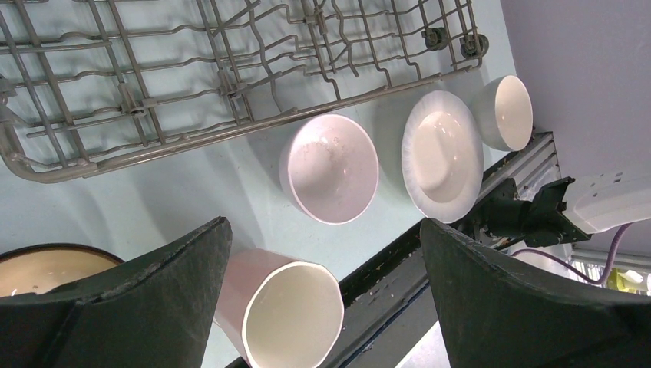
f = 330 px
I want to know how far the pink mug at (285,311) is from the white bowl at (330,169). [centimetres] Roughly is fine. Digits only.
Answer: 16
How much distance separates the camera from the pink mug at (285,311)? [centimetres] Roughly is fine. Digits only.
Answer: 29
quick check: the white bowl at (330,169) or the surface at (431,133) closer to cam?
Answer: white bowl at (330,169)
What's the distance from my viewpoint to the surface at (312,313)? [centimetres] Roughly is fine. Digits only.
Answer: 27
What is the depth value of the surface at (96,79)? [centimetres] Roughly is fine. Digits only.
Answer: 26
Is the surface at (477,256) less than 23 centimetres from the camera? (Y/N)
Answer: Y
